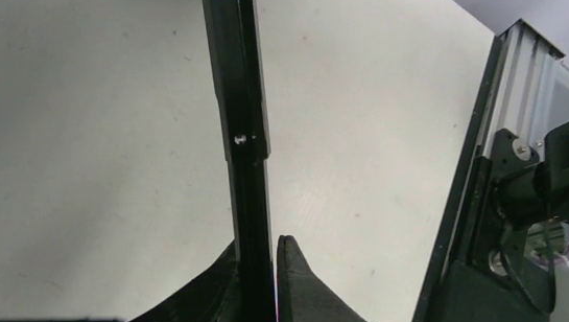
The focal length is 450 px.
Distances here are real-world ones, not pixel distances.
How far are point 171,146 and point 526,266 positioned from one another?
41.7 centimetres

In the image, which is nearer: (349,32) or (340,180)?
(340,180)

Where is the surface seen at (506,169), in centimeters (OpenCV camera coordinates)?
(27.1, 1.1, 54.6)

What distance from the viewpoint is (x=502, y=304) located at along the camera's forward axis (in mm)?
477

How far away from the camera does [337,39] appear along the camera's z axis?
52.1cm

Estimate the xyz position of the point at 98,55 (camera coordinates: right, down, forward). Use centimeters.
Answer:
(-16.1, -9.1, 39.8)

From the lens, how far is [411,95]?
53.7 cm

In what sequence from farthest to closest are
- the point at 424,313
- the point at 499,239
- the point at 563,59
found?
the point at 563,59, the point at 499,239, the point at 424,313

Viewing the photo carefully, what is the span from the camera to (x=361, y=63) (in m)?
0.523

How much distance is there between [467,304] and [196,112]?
33.5cm

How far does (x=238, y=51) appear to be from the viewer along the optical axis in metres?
0.088

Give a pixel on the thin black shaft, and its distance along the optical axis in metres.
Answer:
(235, 92), 0.090 metres

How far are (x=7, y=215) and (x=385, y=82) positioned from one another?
15.73 inches

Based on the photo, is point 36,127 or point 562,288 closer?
point 36,127

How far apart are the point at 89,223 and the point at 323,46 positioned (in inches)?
12.05

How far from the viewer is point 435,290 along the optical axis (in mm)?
457

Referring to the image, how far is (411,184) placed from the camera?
1.606 feet

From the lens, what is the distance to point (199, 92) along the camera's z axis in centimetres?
42.4
